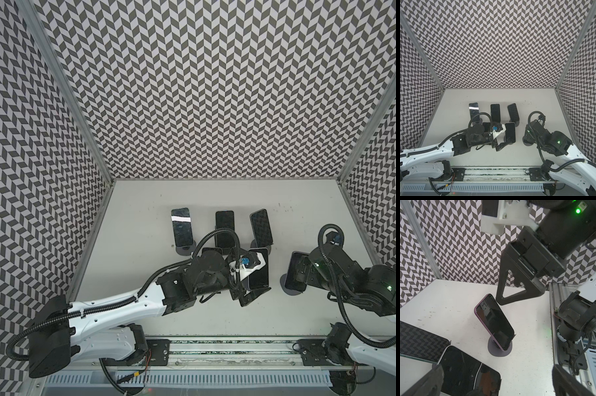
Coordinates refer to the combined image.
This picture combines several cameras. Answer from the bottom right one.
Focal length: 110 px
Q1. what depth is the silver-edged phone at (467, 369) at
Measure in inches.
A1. 8.6 inches

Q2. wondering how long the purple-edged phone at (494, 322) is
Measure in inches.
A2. 6.0 inches

